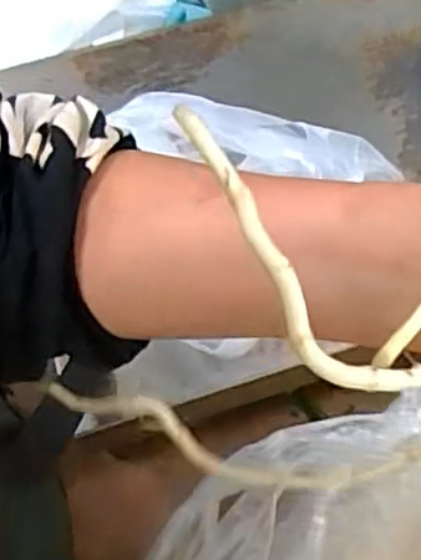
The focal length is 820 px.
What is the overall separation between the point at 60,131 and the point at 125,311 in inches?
3.47

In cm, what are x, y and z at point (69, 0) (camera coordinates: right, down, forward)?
(-17.2, -34.3, 98.7)

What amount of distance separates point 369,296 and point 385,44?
550 millimetres

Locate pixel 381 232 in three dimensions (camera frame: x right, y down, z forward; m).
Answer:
(0.068, -0.019, 0.319)

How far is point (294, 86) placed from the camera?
790 millimetres

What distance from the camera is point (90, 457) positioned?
0.746 metres

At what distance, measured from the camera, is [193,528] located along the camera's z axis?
1.849 ft

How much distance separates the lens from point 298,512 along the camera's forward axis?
54.0 centimetres

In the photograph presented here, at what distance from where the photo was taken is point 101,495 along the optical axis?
73.5 centimetres

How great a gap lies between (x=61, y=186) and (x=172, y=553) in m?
0.285

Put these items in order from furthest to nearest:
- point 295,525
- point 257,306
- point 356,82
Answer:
1. point 356,82
2. point 295,525
3. point 257,306

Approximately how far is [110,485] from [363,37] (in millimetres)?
492

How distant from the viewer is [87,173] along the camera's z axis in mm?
376

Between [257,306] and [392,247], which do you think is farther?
[257,306]

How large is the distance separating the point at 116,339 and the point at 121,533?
35.8 cm

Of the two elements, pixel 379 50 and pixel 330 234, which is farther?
pixel 379 50

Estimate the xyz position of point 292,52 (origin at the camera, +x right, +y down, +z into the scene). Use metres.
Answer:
(0.083, -0.230, 0.809)

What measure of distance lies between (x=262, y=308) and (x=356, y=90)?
1.555 feet

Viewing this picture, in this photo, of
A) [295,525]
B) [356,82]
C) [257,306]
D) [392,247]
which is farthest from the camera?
[356,82]

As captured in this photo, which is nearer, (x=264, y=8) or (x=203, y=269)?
(x=203, y=269)

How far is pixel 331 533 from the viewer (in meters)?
0.534

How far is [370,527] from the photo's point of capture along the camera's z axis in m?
0.523

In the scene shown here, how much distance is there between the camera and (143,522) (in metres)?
0.727
